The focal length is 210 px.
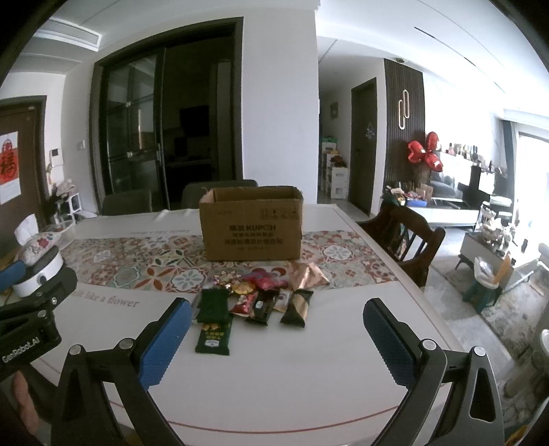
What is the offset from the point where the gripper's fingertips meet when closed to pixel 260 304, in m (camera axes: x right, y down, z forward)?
(-0.031, 0.083, 0.228)

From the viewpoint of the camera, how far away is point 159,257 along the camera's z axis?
52.2 centimetres

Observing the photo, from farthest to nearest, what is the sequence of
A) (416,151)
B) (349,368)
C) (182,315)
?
1. (416,151)
2. (349,368)
3. (182,315)

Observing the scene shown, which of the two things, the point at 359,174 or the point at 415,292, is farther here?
the point at 359,174

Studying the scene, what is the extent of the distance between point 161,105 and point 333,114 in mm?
3637

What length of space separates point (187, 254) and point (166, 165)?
1501mm

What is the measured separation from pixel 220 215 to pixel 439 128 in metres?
3.341

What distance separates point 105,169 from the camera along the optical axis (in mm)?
1498

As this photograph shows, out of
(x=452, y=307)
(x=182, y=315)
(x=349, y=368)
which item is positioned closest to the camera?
(x=182, y=315)

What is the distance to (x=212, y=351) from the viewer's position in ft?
0.874

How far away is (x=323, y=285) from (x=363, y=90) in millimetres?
3450

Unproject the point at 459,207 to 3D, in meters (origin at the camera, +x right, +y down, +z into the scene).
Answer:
(2.750, -0.434, 2.309)

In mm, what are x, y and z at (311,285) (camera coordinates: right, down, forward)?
(65, 96, 404)

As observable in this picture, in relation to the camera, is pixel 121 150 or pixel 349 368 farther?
pixel 121 150

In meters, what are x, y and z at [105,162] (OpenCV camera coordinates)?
(-1.691, -0.731, 1.471)

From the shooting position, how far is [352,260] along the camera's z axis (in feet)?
1.660

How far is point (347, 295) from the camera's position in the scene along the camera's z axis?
15.20 inches

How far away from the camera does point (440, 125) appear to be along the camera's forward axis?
2074 mm

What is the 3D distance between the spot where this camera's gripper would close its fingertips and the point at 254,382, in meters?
0.187

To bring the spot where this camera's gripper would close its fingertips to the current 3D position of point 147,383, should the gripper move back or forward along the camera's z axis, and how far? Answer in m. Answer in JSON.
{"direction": "back", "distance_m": 0.077}

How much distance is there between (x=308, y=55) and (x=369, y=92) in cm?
180.0

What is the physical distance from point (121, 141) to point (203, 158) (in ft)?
2.936

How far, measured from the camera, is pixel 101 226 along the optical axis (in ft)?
2.464

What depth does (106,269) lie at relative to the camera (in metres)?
0.444

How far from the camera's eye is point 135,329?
0.286 metres

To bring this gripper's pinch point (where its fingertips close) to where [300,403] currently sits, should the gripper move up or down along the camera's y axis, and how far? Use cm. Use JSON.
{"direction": "down", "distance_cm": 16.9}

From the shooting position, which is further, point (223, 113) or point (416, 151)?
point (416, 151)
